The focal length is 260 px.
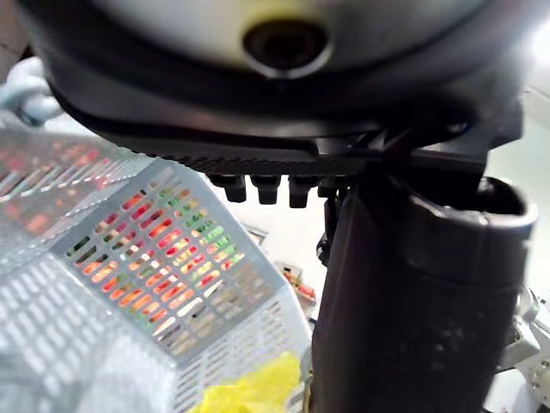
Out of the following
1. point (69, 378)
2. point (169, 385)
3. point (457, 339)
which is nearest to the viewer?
point (457, 339)

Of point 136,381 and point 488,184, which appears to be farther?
point 136,381

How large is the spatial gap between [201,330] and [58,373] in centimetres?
14.9

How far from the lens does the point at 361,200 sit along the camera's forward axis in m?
0.062

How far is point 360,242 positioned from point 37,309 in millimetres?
323

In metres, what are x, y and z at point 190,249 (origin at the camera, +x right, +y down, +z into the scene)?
(-0.120, 0.036, 0.320)

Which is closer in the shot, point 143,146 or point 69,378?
point 143,146

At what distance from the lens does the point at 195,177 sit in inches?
11.81

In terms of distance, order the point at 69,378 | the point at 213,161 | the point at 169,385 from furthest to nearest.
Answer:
the point at 169,385 → the point at 69,378 → the point at 213,161

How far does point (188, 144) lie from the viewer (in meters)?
0.061

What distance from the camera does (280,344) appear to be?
0.902 ft

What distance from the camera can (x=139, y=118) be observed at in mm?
54

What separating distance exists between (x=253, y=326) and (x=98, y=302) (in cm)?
18.9

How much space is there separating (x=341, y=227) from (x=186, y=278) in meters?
0.304

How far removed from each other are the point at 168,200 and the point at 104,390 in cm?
20.3

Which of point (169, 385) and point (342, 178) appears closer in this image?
point (342, 178)

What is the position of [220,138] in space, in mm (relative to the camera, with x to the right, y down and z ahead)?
(-15, -19, 60)

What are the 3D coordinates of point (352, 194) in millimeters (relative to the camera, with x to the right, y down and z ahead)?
(18, -7, 69)

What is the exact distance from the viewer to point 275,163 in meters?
0.071

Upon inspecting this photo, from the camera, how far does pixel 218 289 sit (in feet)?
1.111

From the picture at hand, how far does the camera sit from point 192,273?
0.330 metres

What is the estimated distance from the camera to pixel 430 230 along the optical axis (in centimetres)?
4.9
